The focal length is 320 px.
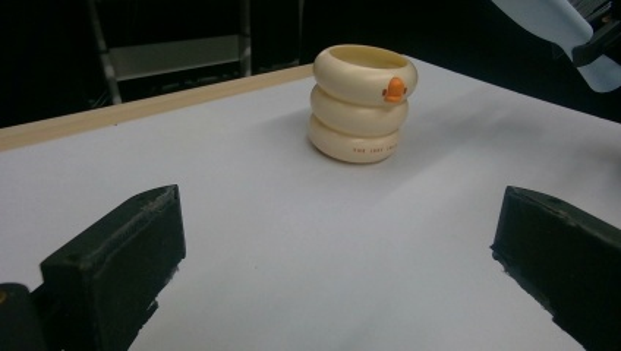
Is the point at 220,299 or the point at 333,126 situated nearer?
the point at 220,299

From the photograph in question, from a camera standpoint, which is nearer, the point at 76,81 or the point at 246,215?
the point at 246,215

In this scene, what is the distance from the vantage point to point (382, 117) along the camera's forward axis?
0.986 ft

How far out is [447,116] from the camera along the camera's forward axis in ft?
1.526

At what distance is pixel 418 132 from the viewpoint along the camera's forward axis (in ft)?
1.361

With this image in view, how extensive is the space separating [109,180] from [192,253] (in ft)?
0.389

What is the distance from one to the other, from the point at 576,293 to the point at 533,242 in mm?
13

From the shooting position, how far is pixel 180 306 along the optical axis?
0.627 ft

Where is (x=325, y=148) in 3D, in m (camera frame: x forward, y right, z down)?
(0.329, 0.016, -0.028)

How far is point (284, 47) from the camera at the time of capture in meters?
2.322

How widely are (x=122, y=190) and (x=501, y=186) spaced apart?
1.204 feet

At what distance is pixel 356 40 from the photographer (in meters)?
1.522

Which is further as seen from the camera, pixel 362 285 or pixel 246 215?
pixel 246 215

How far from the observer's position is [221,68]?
1825mm

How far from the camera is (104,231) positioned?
62 mm

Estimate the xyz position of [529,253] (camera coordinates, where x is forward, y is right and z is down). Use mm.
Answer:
(78, 54, 19)

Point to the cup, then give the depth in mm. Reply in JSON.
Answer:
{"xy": [363, 104], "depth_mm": 293}
